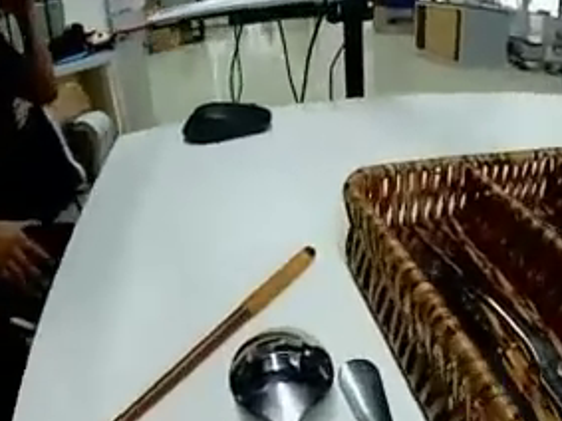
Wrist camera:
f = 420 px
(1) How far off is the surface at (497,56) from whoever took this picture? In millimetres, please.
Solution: 4471
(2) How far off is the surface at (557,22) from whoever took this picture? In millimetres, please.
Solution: 4362
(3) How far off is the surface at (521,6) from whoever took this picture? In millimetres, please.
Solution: 4517
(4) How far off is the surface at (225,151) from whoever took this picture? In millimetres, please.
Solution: 424
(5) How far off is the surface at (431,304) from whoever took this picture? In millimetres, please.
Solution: 143
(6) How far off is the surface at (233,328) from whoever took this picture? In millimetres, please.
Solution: 207
